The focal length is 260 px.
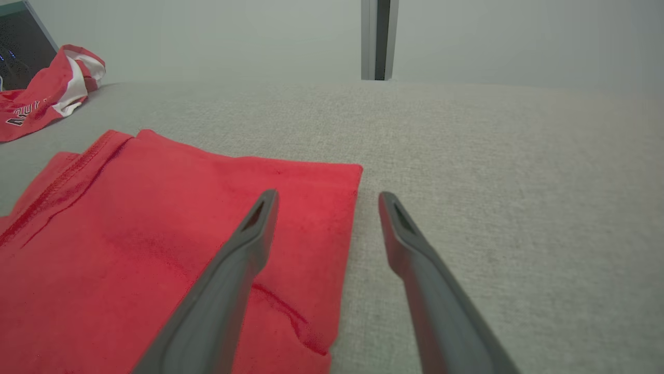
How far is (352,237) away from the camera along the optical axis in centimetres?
15.1

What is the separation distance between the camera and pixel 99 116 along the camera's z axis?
0.318 meters

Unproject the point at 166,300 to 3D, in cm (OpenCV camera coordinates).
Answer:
(-8.6, 5.0, 12.9)

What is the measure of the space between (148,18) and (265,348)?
2.991 feet

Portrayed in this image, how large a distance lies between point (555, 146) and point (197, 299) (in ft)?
0.855

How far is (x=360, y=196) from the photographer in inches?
6.77

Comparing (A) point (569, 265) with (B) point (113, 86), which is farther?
(B) point (113, 86)

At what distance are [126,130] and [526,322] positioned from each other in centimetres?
38.5

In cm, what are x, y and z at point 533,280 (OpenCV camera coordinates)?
(10.3, 3.9, 12.6)

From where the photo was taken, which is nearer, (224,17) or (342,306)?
(342,306)

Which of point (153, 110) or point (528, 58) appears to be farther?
point (528, 58)

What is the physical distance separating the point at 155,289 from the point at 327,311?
0.094 metres

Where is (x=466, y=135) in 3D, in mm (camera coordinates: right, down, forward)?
(114, -59, 214)

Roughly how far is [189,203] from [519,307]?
19.1 cm

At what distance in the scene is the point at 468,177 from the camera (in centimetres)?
17.6

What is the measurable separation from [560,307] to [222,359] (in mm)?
148

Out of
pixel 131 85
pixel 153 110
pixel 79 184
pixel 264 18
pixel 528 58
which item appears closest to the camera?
pixel 79 184

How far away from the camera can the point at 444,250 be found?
0.140m

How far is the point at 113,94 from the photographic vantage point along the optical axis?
0.389 metres

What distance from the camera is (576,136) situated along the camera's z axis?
0.670 ft

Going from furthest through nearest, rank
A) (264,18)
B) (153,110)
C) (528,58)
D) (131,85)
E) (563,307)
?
(264,18), (528,58), (131,85), (153,110), (563,307)

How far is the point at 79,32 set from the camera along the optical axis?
72.6 cm

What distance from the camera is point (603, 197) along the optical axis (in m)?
0.158
